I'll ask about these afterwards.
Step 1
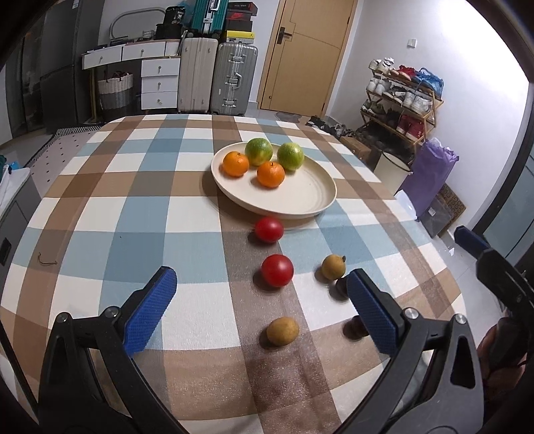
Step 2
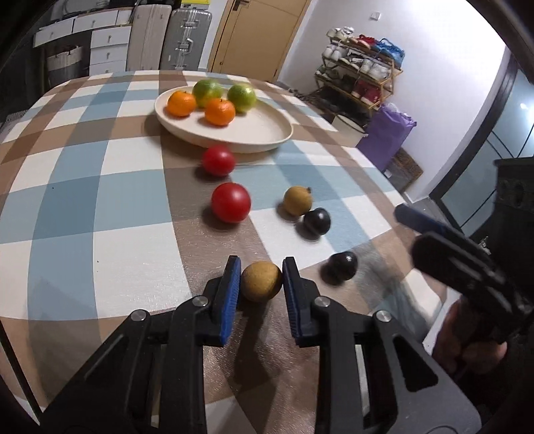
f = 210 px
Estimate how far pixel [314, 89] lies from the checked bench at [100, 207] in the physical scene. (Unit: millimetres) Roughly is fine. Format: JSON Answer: {"answer_mm": 2752}
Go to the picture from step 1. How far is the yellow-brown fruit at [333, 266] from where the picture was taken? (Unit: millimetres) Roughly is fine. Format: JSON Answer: {"answer_mm": 245}
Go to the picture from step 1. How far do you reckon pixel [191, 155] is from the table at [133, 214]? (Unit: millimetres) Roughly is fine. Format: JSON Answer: {"answer_mm": 203}
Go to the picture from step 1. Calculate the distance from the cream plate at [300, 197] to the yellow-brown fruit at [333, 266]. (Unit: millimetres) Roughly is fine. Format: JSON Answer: {"answer_mm": 164}
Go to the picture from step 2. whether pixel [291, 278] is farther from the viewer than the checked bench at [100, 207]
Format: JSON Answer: {"answer": false}
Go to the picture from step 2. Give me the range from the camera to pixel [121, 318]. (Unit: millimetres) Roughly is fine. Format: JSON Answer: {"answer_mm": 108}
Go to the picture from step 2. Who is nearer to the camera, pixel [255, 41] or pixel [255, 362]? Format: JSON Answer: {"answer": "pixel [255, 362]"}
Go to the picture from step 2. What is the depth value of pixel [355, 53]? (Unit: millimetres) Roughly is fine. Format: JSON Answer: {"answer_mm": 1413}
